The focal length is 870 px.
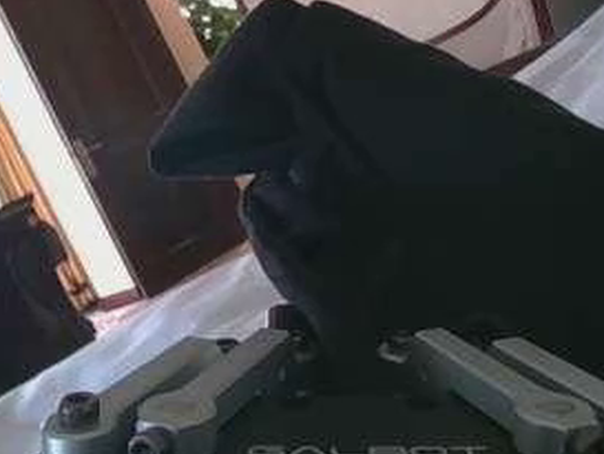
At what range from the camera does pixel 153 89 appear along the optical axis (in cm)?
529.1

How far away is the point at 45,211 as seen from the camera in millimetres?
5281

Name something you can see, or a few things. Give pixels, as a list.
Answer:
- black cloth (594, 227)

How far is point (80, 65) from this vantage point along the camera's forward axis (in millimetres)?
5042

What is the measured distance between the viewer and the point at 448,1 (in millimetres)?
3989

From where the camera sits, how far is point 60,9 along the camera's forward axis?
5.023 m

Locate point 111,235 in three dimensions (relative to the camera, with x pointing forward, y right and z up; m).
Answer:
(4.991, -1.082, -0.042)

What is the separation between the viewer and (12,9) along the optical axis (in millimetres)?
4823

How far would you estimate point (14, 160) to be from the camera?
5.340 m

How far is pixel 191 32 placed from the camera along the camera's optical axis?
5500 mm
